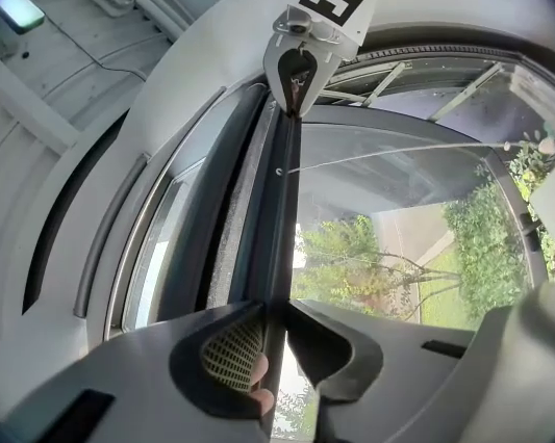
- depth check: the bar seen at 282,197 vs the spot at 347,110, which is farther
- The spot at 347,110, it's more distant.
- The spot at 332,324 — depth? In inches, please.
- Somewhere near 2.7 in.
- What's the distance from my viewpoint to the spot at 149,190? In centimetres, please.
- Depth: 18.6 cm.
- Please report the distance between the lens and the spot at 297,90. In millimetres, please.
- Around 186 mm.
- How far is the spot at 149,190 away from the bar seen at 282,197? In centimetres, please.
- That's roughly 19.4 cm.
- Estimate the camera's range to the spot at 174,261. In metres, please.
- It's about 0.126 m away.
